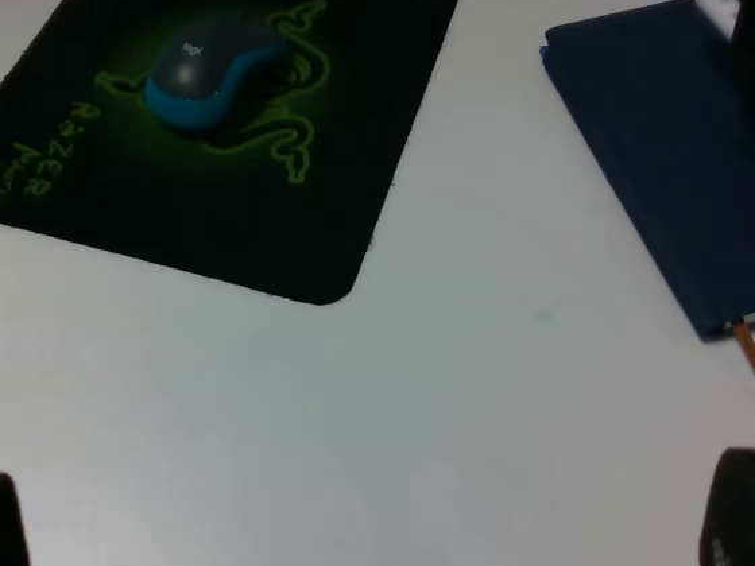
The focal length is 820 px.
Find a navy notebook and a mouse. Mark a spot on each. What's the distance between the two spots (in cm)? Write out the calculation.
Navy notebook: pixel (651, 88), depth ≈ 45.8 cm
Mouse: pixel (198, 73), depth ≈ 44.9 cm
Offset across the image ≈ 25.0 cm
Depth offset = 45.8 - 44.9 = 0.9 cm
Straight-line distance = sqrt(offset across the image^2 + depth offset^2) = sqrt(25.0^2 + 0.9^2) = 25.0 cm
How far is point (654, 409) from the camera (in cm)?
37.4
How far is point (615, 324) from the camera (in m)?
0.396
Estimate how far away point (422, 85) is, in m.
0.485
